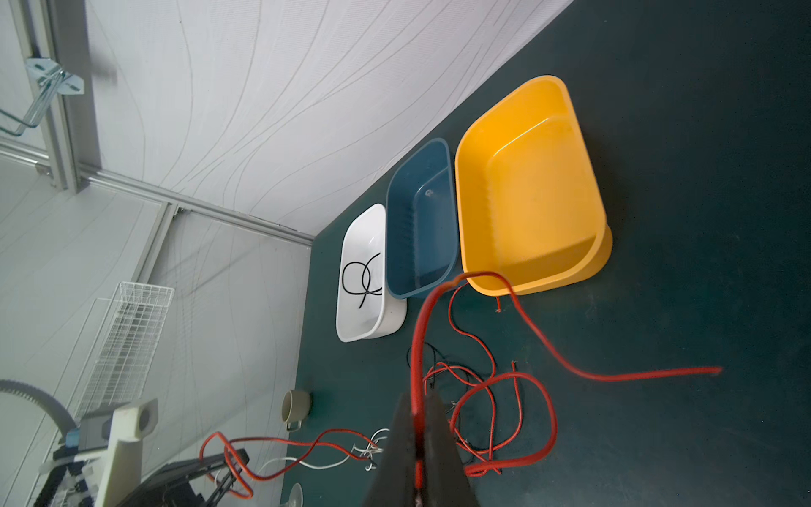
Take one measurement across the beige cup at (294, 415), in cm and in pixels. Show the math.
Real size ≈ 9.8 cm
Endpoints: (291, 431), (299, 391)
Apparent size = sqrt((299 - 291)^2 + (431 - 391)^2) = 41 px
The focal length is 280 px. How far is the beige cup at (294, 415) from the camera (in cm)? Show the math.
Distance = focal length * real size / apparent size = 280 * 9.8 / 41 = 66.9 cm
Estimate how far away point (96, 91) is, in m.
0.520
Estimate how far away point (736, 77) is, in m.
0.259
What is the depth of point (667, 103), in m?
0.295
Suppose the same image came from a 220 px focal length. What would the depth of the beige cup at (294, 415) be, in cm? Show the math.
Distance = focal length * real size / apparent size = 220 * 9.8 / 41 = 52.6 cm
